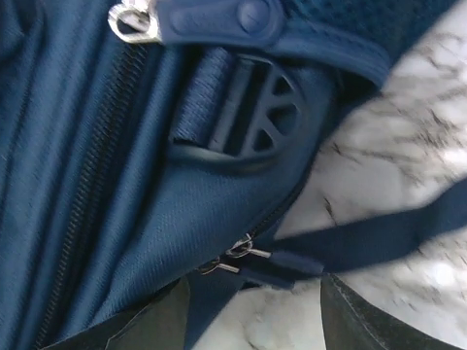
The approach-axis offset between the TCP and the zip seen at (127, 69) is 2.3 cm.
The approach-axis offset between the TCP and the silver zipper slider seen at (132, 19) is 2.8 cm.
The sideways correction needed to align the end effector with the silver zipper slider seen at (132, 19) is 3.1 cm left.
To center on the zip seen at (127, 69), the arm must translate left.
